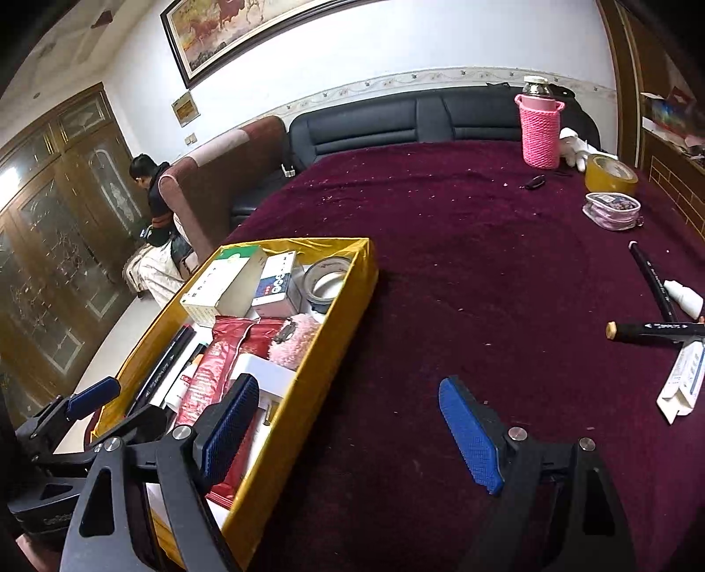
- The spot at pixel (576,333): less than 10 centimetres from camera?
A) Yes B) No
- B
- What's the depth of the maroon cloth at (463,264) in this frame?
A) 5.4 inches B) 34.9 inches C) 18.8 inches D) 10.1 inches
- D
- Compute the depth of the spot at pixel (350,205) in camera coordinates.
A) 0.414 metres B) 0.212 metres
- A
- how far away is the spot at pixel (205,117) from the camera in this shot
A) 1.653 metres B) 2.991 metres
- A
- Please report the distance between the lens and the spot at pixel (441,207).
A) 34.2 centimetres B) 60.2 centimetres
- A
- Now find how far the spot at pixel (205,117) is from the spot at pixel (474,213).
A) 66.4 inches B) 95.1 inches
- B
